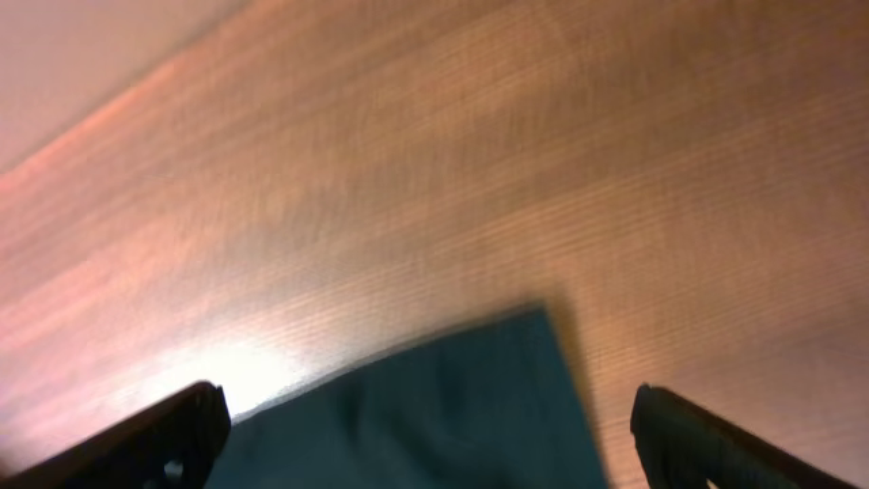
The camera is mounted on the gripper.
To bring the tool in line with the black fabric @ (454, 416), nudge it right.
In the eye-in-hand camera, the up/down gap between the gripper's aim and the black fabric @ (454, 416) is 0.08 metres down.
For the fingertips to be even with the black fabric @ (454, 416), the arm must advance 0.08 metres.
